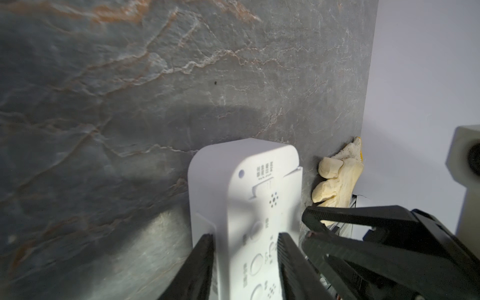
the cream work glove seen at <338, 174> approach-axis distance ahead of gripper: 21 cm
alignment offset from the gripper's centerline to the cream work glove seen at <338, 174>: Right: 19 cm, down: 10 cm
